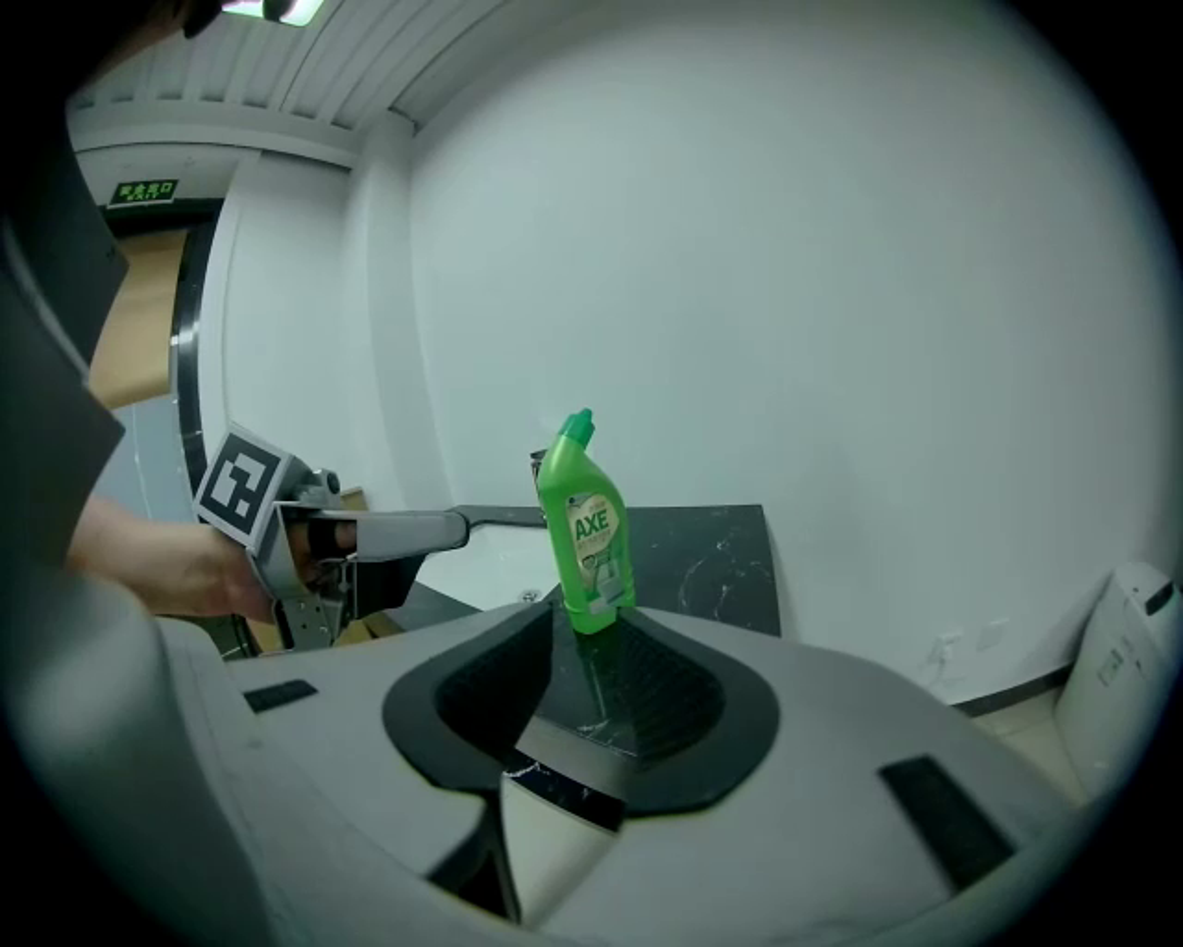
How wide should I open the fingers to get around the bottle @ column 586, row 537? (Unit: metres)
0.083
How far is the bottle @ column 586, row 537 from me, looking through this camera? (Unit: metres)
0.267
